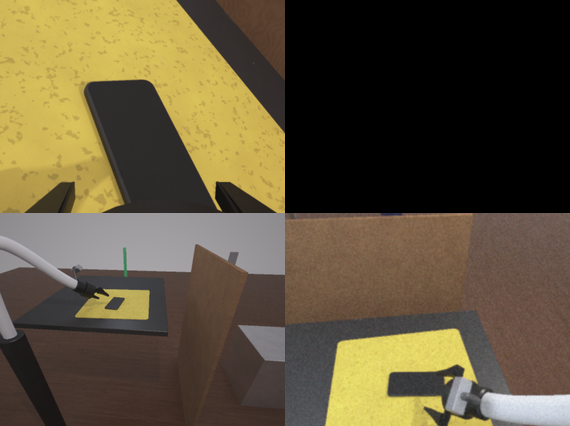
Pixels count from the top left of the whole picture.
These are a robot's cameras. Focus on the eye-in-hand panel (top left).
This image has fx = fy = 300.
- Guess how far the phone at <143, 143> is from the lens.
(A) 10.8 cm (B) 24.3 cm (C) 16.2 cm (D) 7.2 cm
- (B) 24.3 cm
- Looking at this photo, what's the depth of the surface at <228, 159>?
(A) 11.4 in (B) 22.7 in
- (A) 11.4 in
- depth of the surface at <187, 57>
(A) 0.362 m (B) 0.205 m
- (A) 0.362 m
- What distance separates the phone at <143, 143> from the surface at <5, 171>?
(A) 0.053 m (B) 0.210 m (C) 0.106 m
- (C) 0.106 m
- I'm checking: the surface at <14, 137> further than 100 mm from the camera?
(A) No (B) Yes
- (B) Yes
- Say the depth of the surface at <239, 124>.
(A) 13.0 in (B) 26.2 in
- (A) 13.0 in
